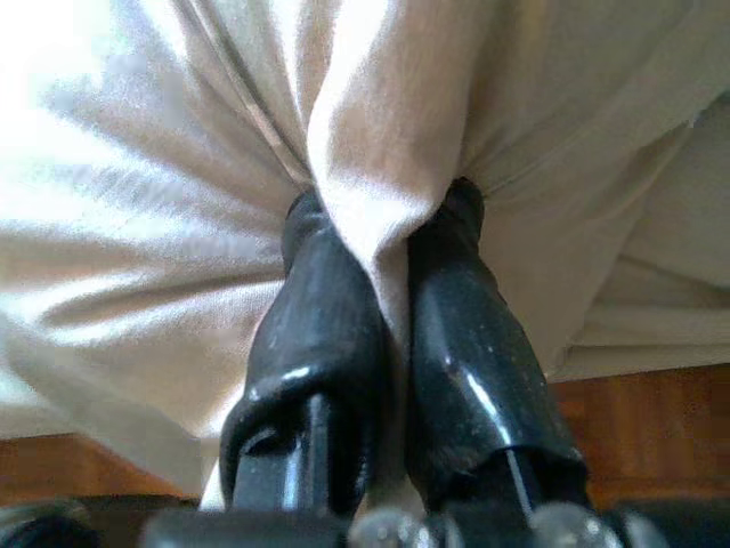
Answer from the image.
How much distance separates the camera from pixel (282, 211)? Approx. 3.7 in
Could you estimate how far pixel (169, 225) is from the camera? Approx. 3.7 in
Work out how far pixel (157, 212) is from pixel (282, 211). Approx. 1.0 in
